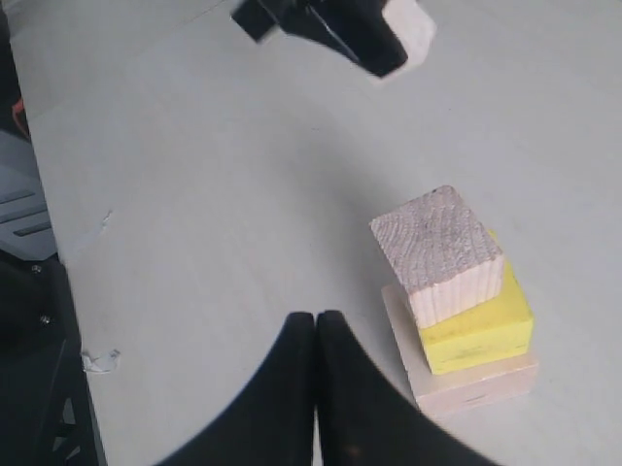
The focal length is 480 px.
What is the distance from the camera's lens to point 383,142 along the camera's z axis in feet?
1.735

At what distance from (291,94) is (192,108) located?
5.62 inches

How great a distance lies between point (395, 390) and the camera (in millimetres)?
82

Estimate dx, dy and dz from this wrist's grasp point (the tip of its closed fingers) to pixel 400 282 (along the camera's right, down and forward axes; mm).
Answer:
(44, 0, 119)

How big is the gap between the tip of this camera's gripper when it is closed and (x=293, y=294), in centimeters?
34.4

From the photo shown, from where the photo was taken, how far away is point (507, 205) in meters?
0.446

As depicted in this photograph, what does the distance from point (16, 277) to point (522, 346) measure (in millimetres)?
471

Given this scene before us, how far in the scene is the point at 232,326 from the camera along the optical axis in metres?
0.462

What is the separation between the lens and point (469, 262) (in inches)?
9.13

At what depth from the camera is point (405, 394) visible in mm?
384

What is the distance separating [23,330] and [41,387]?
60 millimetres

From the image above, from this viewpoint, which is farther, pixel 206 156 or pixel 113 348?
pixel 206 156

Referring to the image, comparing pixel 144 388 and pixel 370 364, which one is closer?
pixel 370 364

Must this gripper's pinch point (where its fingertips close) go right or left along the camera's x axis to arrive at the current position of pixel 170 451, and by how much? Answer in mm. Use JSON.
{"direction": "left", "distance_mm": 121}

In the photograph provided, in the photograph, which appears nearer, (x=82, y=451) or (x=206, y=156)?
(x=82, y=451)

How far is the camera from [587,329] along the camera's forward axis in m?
0.372

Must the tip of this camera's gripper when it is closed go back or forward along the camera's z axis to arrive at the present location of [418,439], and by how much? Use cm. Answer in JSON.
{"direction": "back", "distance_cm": 5.4}

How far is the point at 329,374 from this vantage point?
3.45 inches

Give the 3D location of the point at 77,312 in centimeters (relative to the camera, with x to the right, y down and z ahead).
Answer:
(-25.2, 10.6, 52.4)

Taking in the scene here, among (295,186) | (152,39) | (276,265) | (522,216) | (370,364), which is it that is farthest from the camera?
(152,39)

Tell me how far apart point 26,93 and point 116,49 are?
16.6 centimetres

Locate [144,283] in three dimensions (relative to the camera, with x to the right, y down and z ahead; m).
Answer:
(-0.178, 0.075, 0.519)

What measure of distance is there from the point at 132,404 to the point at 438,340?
1.039ft

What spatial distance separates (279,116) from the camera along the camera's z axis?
1.968ft

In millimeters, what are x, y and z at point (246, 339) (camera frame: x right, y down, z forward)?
(-59, 117, 450)

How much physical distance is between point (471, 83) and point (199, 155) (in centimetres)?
33.3

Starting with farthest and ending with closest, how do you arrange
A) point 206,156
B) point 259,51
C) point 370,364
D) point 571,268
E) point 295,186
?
point 259,51 > point 206,156 > point 295,186 > point 571,268 > point 370,364
